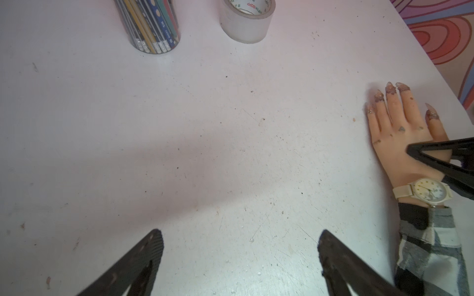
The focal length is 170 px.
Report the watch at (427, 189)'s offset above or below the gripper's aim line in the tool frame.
Move the gripper 6.3cm down.
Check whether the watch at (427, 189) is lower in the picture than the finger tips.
No.
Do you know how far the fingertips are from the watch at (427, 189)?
Looks like 28.8cm.
